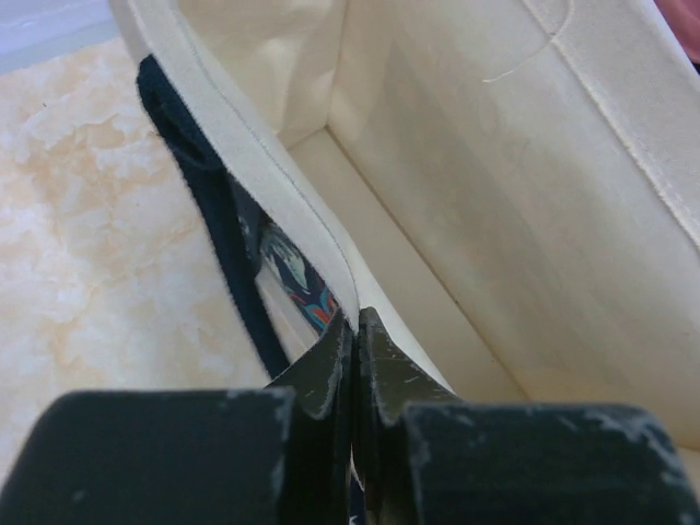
How far is the surface at <149, 156> to the surface at <256, 43>, in centimeters? No need to be exact. Reply in plain English.
Roughly 16 cm.
Which of the surface at <376, 22> and the surface at <149, 156> is at the front, depth-wise? Reply in plain English.
The surface at <376, 22> is closest.
The surface at <256, 43> is it farther from camera than the surface at <125, 125>? (Y/N)
N.
quick q: the surface at <426, 326> under 55 cm from the cam? (Y/N)
Y.
From this vantage point, how far off is the surface at <95, 141>, in centimeters? No need to be exact. Reply in plain English.
34 cm.
How far does the surface at <22, 205> lie from the point of view of this shot, in centimeters? No need to be exact. Reply in plain English.
It's about 32 cm away.
Can you measure the surface at <426, 326> to the surface at <95, 141>, in centimeters? No need to be exact. Reply in plain English.
They're about 30 cm apart.
